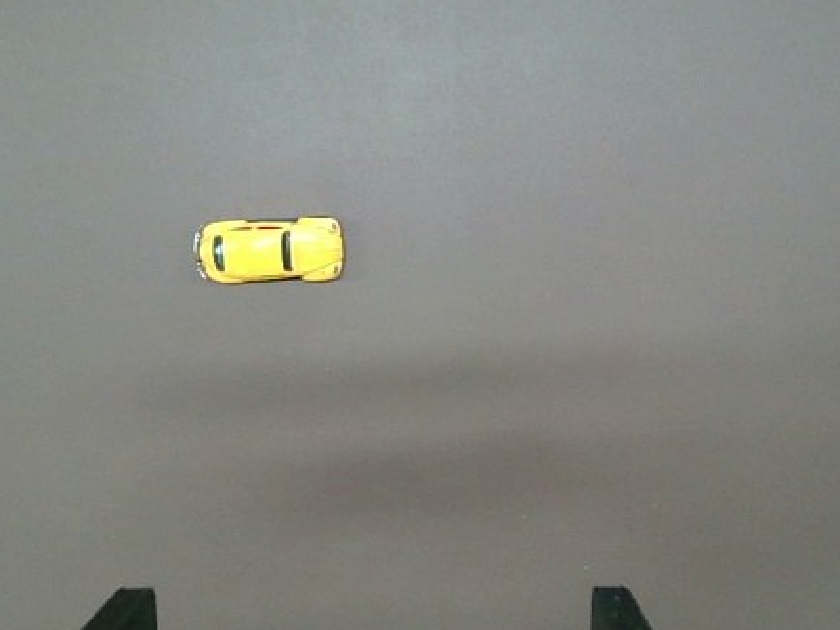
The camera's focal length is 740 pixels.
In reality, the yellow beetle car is 43mm wide.
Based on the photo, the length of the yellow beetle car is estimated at 111mm.
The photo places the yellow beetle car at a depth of 537mm.
